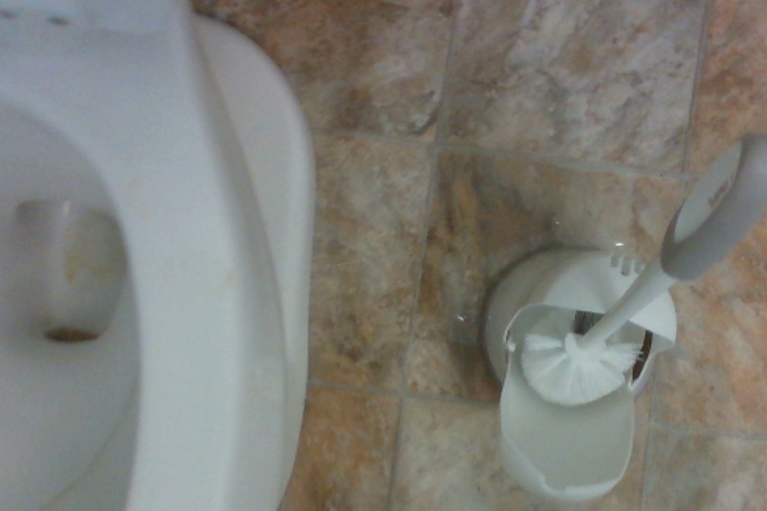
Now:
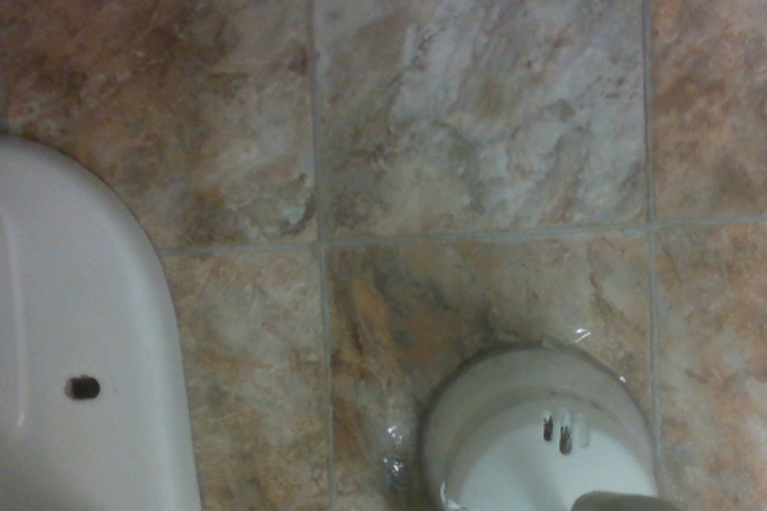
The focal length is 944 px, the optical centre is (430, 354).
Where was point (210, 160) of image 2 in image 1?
[363, 67]
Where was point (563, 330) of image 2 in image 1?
[605, 242]
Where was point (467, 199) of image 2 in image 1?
[552, 131]
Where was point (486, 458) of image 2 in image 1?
[568, 276]
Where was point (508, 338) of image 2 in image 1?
[563, 240]
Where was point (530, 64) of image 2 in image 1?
[615, 41]
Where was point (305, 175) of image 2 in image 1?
[434, 92]
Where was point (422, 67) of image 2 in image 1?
[536, 28]
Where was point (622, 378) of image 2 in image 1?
hidden
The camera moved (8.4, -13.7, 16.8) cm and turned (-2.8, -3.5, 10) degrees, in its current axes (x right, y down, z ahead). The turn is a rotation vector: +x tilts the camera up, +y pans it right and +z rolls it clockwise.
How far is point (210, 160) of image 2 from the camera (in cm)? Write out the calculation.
In image 1: (363, 67)
Lens distortion: small
With the camera's turn undone = (363, 67) rotated by (2.8, 3.5, -10) degrees = (366, 29)
Disparity in x = 366 − 210 = 156 px
Pixels from centre = 366 − 430 = -64 px
Depth = (focal length × move right − pixels from centre × move ahead) ÷ disparity = (944 × 8.4 − (-64) × 16.8) ÷ 156 = (7929.6 − (-1075.2)) ÷ 156 = 9004.8 ÷ 156 = 57.7 cm
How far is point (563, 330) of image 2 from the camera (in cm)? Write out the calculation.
In image 1: (605, 242)
Lens distortion: small
With the camera's turn undone = (605, 242) rotated by (2.8, 3.5, -10) degrees = (640, 159)
Disparity in y = 159 − 330 = -171 px
Pixels from centre = 159 − 354 = -195 px
Depth = (focal length × move down − pixels from centre × move ahead) ÷ disparity = (944 × (-13.7) − (-195) × 16.8) ÷ (-171) = (-12932.8 − (-3276)) ÷ (-171) = -9656.8 ÷ (-171) = 56.5 cm
